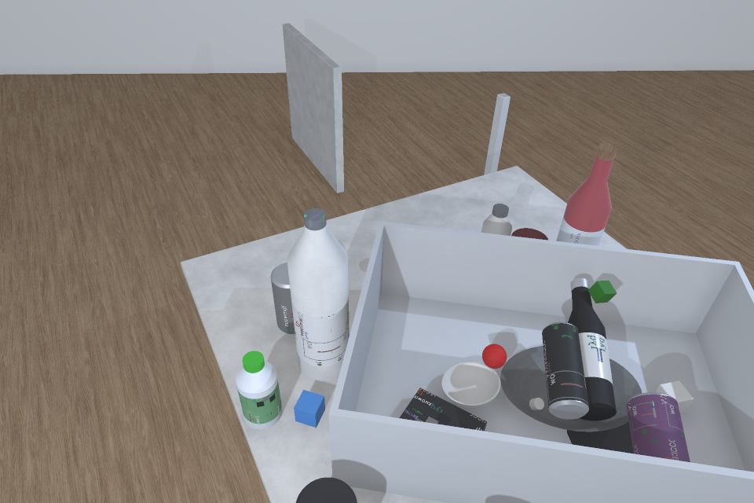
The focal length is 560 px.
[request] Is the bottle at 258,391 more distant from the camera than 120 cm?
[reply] no
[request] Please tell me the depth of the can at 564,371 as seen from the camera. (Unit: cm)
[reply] ~78.7 cm
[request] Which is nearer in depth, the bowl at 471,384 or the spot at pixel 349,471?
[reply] the spot at pixel 349,471
